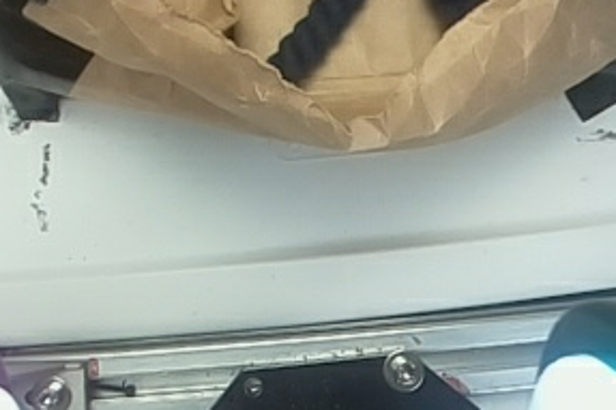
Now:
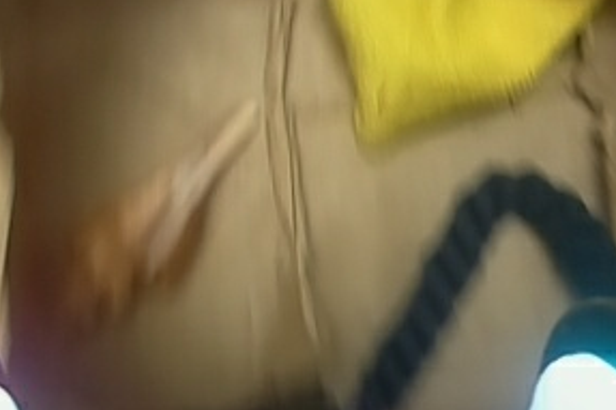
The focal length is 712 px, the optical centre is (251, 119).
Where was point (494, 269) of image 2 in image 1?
[379, 1]
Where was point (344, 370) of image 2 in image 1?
[257, 60]
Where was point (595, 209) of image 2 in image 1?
out of view
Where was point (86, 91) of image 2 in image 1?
out of view
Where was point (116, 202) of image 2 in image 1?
out of view
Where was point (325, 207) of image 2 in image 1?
out of view
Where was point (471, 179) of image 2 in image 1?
out of view
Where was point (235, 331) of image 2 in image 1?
[173, 31]
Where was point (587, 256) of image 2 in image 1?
out of view
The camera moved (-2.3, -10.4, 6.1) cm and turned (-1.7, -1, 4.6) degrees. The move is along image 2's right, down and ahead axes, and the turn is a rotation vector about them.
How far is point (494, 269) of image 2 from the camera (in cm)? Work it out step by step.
In image 1: (379, 1)
Lens distortion: small
With the camera's turn undone = (379, 1) rotated by (1.7, 1, -4.6) degrees = (382, -32)
Shift in y = -32 − 269 = -301 px
Pixels from centre = -32 − 119 = -151 px
Depth = (focal length × move down − pixels from centre × move ahead) / shift = (712 × (-10.4) − (-151) × 6.1) / (-301) = (-7404.8 − (-921.1)) / (-301) = -6483.7 / (-301) = 21.5 cm
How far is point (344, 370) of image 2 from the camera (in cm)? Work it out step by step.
In image 1: (257, 60)
Lens distortion: small
With the camera's turn undone = (257, 60) rotated by (1.7, 1, -4.6) degrees = (264, 38)
Shift in y = 38 − 370 = -332 px
Pixels from centre = 38 − 119 = -81 px
Depth = (focal length × move down − pixels from centre × move ahead) / shift = (712 × (-10.4) − (-81) × 6.1) / (-332) = (-7404.8 − (-494.1)) / (-332) = -6910.7 / (-332) = 20.8 cm
